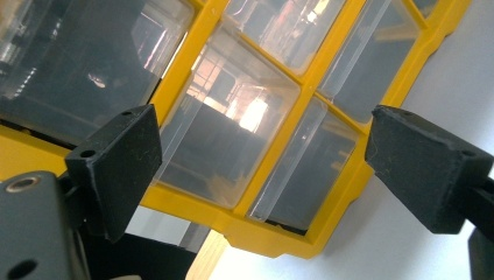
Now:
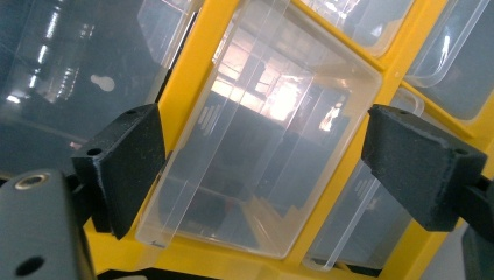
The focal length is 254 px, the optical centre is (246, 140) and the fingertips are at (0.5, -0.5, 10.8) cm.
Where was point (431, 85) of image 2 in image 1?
[333, 96]
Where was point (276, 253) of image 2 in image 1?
[228, 205]
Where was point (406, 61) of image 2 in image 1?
[316, 79]
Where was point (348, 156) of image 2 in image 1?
[279, 141]
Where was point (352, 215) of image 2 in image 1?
[281, 180]
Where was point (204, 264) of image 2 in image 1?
[179, 207]
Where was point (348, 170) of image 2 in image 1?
[279, 151]
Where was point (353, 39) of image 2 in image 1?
[284, 63]
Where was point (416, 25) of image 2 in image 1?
[323, 57]
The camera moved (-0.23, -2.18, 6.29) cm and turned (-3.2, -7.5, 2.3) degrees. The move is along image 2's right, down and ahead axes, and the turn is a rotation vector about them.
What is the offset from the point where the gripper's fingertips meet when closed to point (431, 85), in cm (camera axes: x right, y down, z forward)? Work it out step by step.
Match in image 1: (333, 96)
Lens distortion: small
With the camera's turn undone = (333, 96) rotated by (3.2, 7.5, -2.3) degrees = (371, 74)
Parallax in x = 371 − 431 = -60 px
Pixels from centre = 371 − 246 = 125 px
Depth = (focal length × move right − pixels from centre × move ahead) / parallax = (254 × (-0.23) − 125 × 6.29) / (-60) = (-58.42 − 786.25) / (-60) = -844.67 / (-60) = 14.1 cm
Right of the camera = (x − centre x) × depth / focal length = (431 − 246) × 14.1 / 254 = 10.3 cm
Down from the camera = (y − centre y) × depth / focal length = (85 − 140) × 14.1 / 254 = -3.1 cm
From the fingertips = (right, down, depth) − fingertips = (10.3, -3.1, 14.1) − (0.5, -0.5, 10.8) = (9.8, -2.6, 3.3) cm
Would the fingertips close on that exact spot? no
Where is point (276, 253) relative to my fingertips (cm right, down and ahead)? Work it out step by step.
Match in image 1: (228, 205)
Lens distortion: small
With the camera's turn undone = (228, 205) rotated by (3.2, 7.5, -2.3) degrees = (264, 190)
Parallax in y = 190 − 253 = -63 px
Pixels from centre = 190 − 140 = 50 px
Depth = (focal length × move down − pixels from centre × move ahead) / parallax = (254 × (-2.18) − 50 × 6.29) / (-63) = (-553.72 − 314.5) / (-63) = -868.22 / (-63) = 13.8 cm
Right of the camera = (x − centre x) × depth / focal length = (276 − 246) × 13.8 / 254 = 1.6 cm
Down from the camera = (y − centre y) × depth / focal length = (253 − 140) × 13.8 / 254 = 6.1 cm
From the fingertips = (right, down, depth) − fingertips = (1.6, 6.1, 13.8) − (0.5, -0.5, 10.8) = (1.1, 6.6, 3.0) cm
Would the fingertips close on that exact spot? no
